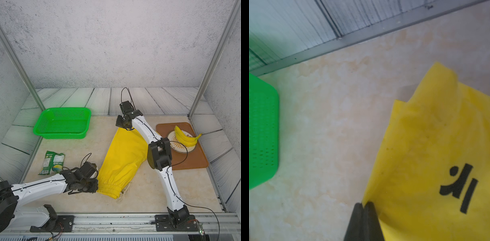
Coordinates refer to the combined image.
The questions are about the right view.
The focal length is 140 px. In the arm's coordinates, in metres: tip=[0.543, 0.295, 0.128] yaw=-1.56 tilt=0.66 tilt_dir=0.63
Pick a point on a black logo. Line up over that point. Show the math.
Black logo: pixel (460, 187)
Spot straight below the gripper: (396, 168)
Gap right in the picture ≈ 0.072 m
Gap up in the picture ≈ -0.006 m
Picture right, in the arm's axes = (cos(yaw), sin(yaw)) = (cos(-1.56), sin(-1.56)) = (0.011, -1.000)
Picture up, in the arm's axes = (-sin(yaw), cos(yaw)) = (1.000, 0.011)
Move = gap right × picture right + gap up × picture up = 0.072 × (0.011, -1.000) + (-0.006) × (1.000, 0.011) = (-0.005, -0.072) m
New position = tip + move = (0.543, 0.295) + (-0.005, -0.072) = (0.538, 0.223) m
Distance to move = √((-0.005)² + (-0.072)²) = 0.072 m
Already lined up (within 0.02 m)? 0.072 ≥ 0.02, so no
